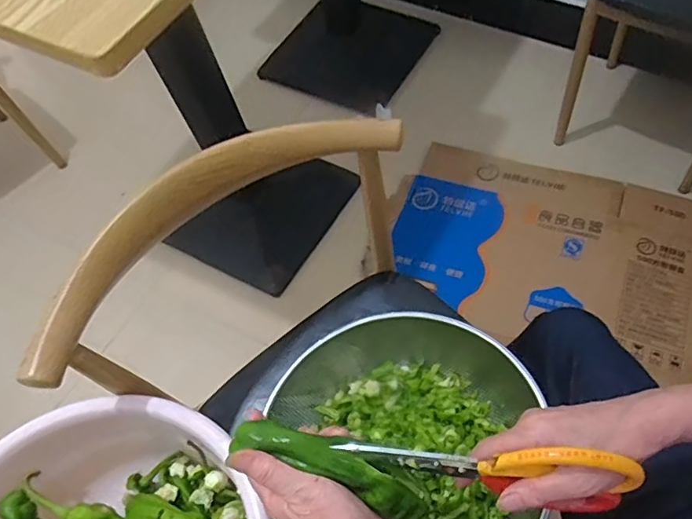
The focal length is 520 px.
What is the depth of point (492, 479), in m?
0.348
